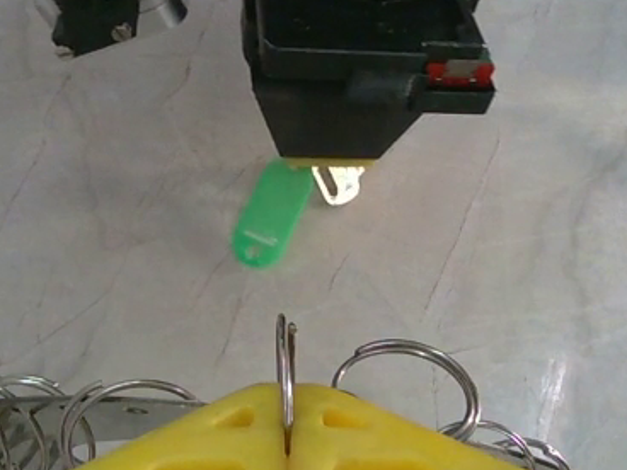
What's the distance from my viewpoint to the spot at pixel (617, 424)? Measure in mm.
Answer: 264 mm from the camera.
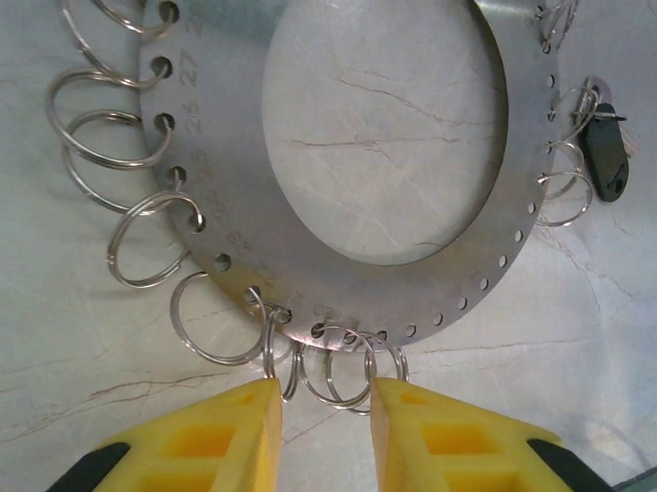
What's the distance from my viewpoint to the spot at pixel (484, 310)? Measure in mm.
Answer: 152 mm from the camera.
